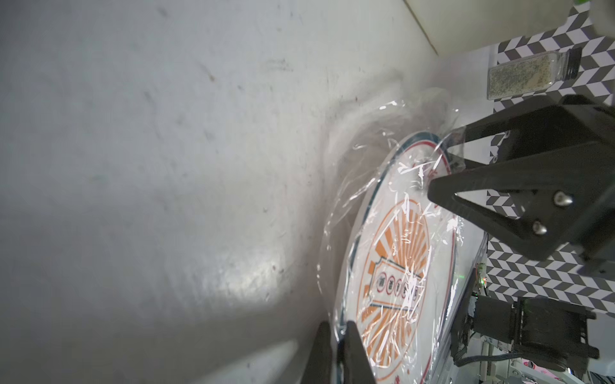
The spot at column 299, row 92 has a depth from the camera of 0.078m.
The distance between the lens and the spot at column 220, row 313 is 0.065m.
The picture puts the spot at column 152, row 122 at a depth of 0.048m.
